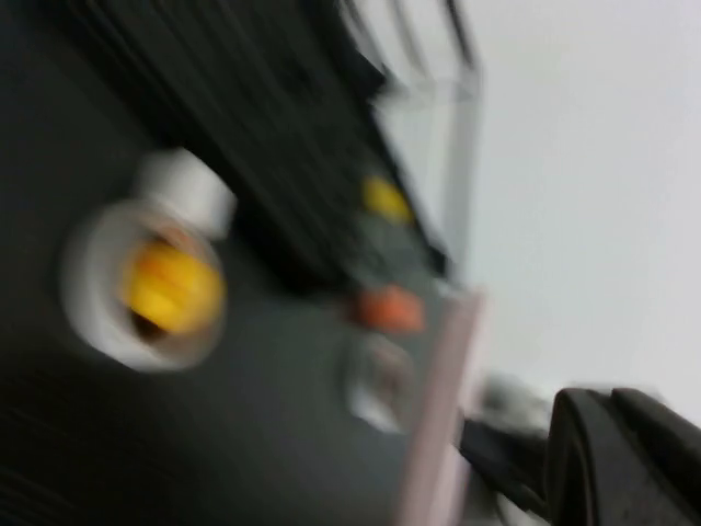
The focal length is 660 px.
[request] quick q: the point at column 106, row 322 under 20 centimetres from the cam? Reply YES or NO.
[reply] NO.
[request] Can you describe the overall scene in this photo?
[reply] This is a blurry, tilted view of a dark surface with several small items on it, set against a pale background. A round white object with something yellow in it sits next to a white block-like item, and a black ridged object lies nearby. Further back are small yellow and orange-red items, and a black shape, likely part of the gripper, shows at the lower right.
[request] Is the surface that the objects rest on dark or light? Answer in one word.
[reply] Dark
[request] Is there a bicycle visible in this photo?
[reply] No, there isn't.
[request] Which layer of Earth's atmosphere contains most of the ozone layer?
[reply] The stratosphere
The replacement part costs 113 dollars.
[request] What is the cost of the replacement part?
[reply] The replacement part costs 113 dollars.
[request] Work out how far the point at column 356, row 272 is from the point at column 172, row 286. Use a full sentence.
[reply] From the point at column 356, row 272 to the point at column 172, row 286 it is 34.1 centimetres.
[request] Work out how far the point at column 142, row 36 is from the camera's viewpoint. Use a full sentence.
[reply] Measured from the camera, the point at column 142, row 36 is 41.0 centimetres away.
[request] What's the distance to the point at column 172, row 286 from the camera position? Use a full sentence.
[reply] The distance between the lens and the point at column 172, row 286 is 40.8 centimetres.
